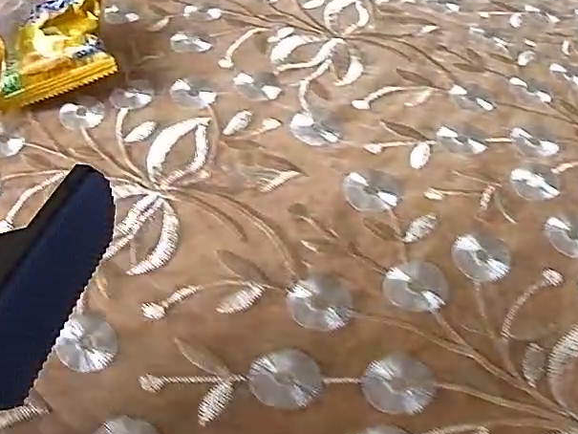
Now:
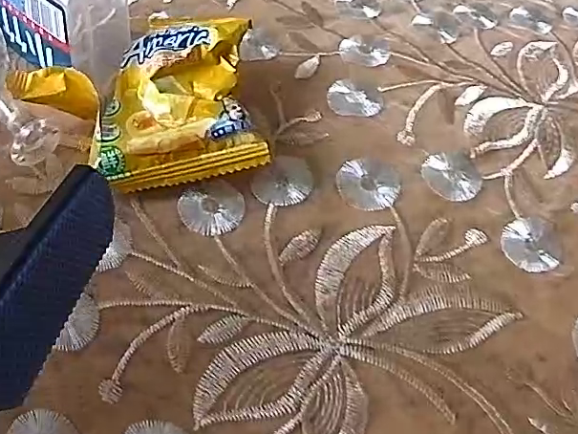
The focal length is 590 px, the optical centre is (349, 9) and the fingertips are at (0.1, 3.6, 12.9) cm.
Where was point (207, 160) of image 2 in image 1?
[75, 74]
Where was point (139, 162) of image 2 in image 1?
[30, 80]
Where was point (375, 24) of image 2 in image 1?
out of view
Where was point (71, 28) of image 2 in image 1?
out of view
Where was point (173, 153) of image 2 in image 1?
[51, 71]
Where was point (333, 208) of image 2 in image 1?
[166, 109]
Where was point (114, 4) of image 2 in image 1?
out of view
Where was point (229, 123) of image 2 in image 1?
[88, 47]
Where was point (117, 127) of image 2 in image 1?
[16, 62]
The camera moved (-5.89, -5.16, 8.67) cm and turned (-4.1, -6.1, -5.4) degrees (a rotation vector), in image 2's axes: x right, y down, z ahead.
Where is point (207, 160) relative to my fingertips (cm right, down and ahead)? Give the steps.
In image 1: (75, 74)
Lens distortion: significant, but it mostly cancels in the depth
Corrected for the turn = (75, 74) rotated by (4.1, 6.1, 5.4) degrees = (146, 8)
Disparity in y = 8 - 160 = -152 px
Pixels from centre = 8 - 9 = -1 px
Depth = (focal length * move down - pixels from centre * move ahead) / disparity = (590 * (-5.16) - (-1) * 8.67) / (-152) = (-3044.4 - (-8.67)) / (-152) = -3035.73 / (-152) = 20.0 cm
Right of the camera ~ -5.0 cm
Down from the camera ~ 5.3 cm
From the fingertips = (right, down, depth) - fingertips = (-5.0, 5.3, 20.0) - (0.1, 3.6, 12.9) = (-5.1, 1.7, 7.1) cm
Between the fingers? no
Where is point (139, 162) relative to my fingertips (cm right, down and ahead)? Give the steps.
In image 1: (30, 80)
Lens distortion: significant, but it mostly cancels in the depth
Corrected for the turn = (30, 80) rotated by (4.1, 6.1, 5.4) degrees = (105, 9)
Disparity in y = 9 - 162 = -153 px
Pixels from centre = 9 - 9 = 0 px
Depth = (focal length * move down - pixels from centre * move ahead) / disparity = (590 * (-5.16) - 0 * 8.67) / (-153) = (-3044.4 - 0) / (-153) = -3044.4 / (-153) = 19.9 cm
Right of the camera ~ -7.6 cm
Down from the camera ~ 5.5 cm
From the fingertips = (right, down, depth) - fingertips = (-7.6, 5.5, 19.9) - (0.1, 3.6, 12.9) = (-7.7, 1.9, 7.0) cm
Between the fingers? no
